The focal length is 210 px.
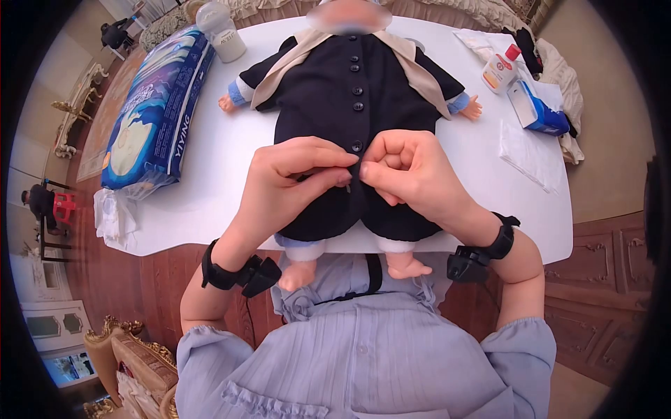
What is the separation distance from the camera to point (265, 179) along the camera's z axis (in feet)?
0.530

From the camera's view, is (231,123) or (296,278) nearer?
(296,278)

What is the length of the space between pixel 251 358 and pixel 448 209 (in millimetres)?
268

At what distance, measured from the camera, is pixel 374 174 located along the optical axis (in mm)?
173

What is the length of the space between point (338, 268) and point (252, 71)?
1.263 feet

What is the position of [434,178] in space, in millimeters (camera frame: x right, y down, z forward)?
(78, -26, 156)

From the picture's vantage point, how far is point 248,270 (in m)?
0.232

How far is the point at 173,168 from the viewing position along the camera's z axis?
28.0 centimetres

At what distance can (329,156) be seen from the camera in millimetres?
174

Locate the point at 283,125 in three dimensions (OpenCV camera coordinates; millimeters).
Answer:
(-67, -109, 252)

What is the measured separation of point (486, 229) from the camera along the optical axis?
173 mm

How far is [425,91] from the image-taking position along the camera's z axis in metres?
0.258

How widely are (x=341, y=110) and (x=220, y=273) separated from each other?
21.5 centimetres

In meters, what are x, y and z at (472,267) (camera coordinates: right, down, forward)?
(0.152, 0.062, 0.196)

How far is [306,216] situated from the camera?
0.754 ft

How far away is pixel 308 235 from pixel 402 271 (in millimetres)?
126

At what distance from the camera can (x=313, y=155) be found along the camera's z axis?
16.7 cm

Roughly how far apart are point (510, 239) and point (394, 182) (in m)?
0.157

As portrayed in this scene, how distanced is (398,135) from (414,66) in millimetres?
172
